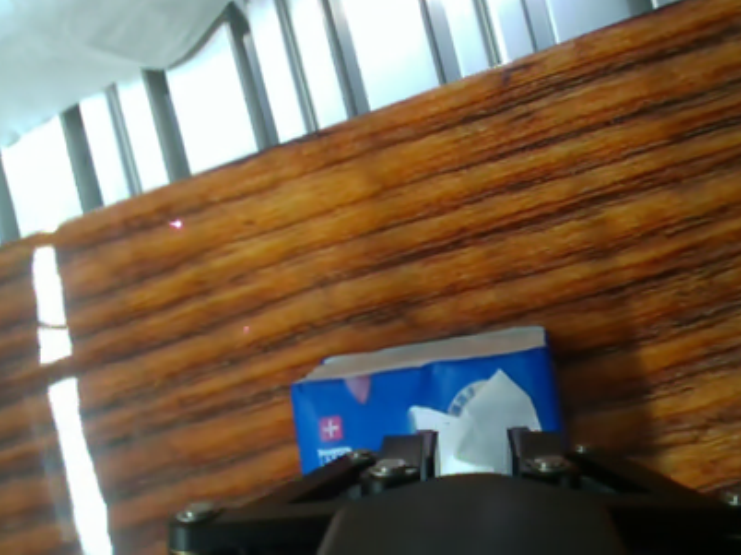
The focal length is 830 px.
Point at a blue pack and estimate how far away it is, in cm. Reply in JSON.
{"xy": [365, 391], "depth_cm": 29.0}
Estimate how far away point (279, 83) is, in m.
0.34
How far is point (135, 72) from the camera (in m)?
0.35
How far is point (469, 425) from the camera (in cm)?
27.4
